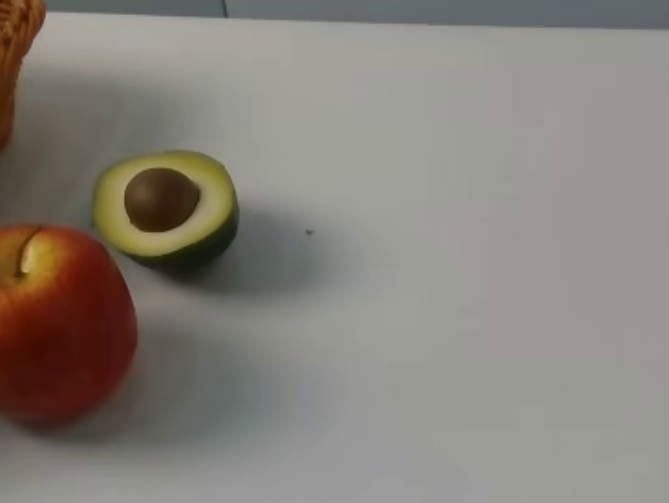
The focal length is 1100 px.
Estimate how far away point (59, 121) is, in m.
0.616
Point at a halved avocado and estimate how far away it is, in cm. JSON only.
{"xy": [163, 207], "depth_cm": 49.8}
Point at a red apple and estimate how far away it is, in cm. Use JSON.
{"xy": [33, 321], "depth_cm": 42.7}
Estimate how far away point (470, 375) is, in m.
0.478
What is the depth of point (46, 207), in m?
0.569
